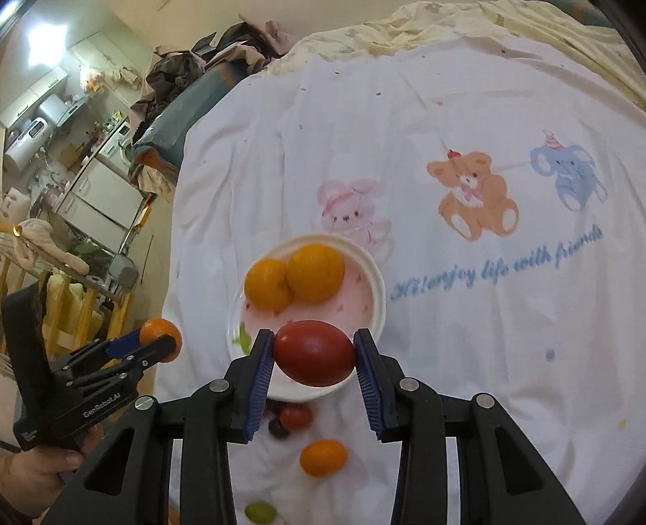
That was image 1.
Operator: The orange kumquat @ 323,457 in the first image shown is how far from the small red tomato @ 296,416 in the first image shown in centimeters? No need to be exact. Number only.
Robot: 5
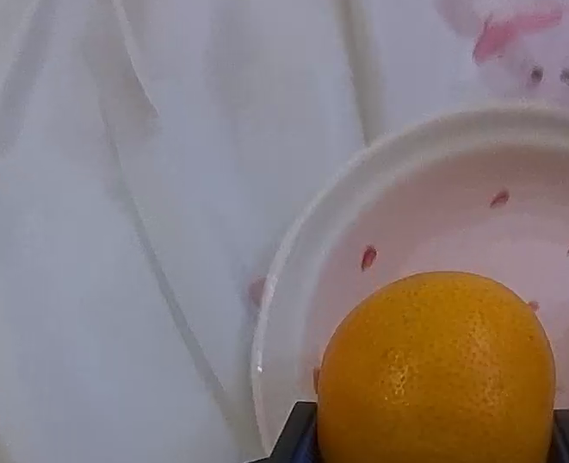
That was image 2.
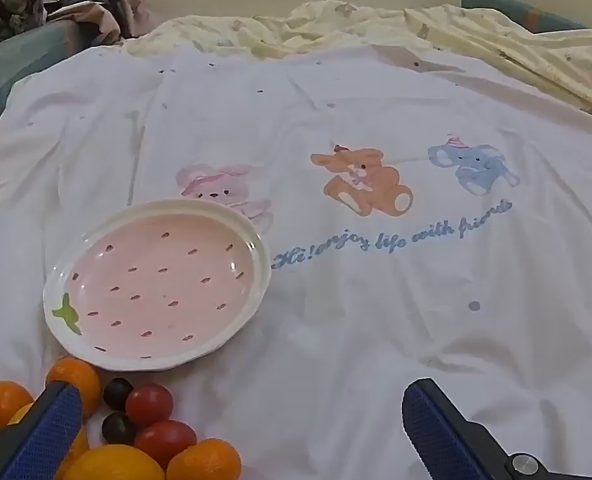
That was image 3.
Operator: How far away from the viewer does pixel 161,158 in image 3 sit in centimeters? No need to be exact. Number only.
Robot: 47
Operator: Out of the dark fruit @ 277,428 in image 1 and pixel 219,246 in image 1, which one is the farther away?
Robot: pixel 219,246 in image 1
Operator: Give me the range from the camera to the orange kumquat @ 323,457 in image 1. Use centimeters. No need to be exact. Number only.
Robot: 18
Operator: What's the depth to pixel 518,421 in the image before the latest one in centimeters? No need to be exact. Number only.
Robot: 8
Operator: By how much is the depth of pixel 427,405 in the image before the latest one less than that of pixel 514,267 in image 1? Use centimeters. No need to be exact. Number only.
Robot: 13
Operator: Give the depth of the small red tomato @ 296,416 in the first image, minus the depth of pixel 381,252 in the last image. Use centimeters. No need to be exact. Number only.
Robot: -13
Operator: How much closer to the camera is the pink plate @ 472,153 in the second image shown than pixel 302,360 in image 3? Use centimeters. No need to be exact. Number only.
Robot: 7
